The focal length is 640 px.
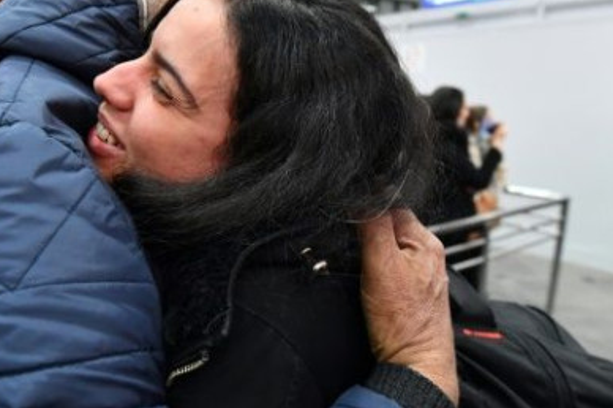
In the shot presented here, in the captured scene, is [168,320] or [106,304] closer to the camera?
[106,304]

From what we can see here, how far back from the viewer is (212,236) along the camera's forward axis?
66 centimetres

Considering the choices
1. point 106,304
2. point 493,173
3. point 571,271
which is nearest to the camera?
point 106,304

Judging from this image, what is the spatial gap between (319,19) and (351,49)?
0.16ft

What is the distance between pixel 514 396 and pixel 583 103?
5990 mm

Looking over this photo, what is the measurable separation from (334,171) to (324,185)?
0.06 ft

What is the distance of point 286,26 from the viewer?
71cm

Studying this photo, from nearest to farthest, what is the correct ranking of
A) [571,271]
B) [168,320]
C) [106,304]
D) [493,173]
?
[106,304]
[168,320]
[493,173]
[571,271]

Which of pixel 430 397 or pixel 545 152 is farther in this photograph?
pixel 545 152

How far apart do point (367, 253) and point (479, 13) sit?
7.29 meters

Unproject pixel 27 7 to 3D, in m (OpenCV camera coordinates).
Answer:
(-0.34, -0.24, 0.77)

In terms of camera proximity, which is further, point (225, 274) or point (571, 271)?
point (571, 271)

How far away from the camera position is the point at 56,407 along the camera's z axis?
0.48m

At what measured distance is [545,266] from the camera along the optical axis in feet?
20.4

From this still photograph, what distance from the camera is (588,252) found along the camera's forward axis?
20.2 ft

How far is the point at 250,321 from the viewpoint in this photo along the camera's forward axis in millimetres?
617

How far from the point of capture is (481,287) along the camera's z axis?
404cm

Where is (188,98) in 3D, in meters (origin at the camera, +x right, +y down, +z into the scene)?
(-0.13, -0.11, 0.71)

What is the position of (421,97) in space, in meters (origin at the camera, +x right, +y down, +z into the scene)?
(0.14, -0.13, 0.84)

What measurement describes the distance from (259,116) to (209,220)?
0.42 feet

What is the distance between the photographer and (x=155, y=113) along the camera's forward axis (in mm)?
718

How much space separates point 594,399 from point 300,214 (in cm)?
45

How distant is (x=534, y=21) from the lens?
6601mm
